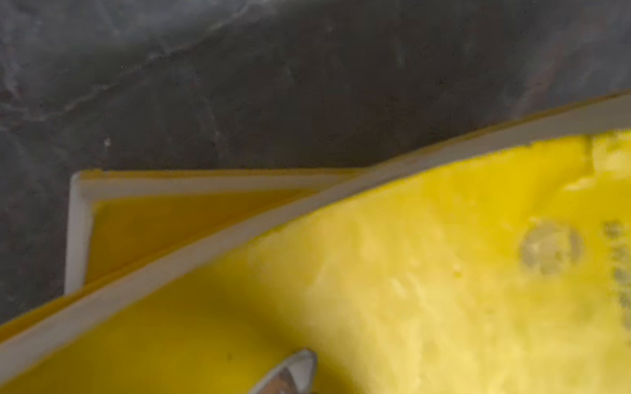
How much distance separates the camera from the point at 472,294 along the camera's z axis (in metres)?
0.10

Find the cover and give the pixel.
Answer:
[401, 335]

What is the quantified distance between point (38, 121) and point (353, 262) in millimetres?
58

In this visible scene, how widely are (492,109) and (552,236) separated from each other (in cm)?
5.2

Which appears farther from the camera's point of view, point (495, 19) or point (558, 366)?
point (495, 19)

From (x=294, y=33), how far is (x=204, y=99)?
0.02 metres

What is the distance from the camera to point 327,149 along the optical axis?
12.4cm

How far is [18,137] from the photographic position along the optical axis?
8.4cm

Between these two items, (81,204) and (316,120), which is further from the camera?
(316,120)

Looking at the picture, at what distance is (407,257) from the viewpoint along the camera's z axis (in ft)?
0.32

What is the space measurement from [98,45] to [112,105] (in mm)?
10

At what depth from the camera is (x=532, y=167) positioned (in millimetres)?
100

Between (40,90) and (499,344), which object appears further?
(499,344)

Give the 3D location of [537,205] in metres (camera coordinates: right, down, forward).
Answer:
(0.035, 0.001, 0.102)

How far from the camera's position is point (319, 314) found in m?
0.09

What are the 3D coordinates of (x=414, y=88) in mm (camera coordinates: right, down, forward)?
(21, -23, 132)

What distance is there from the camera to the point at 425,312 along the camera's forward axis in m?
0.10

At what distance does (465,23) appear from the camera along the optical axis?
0.13 meters
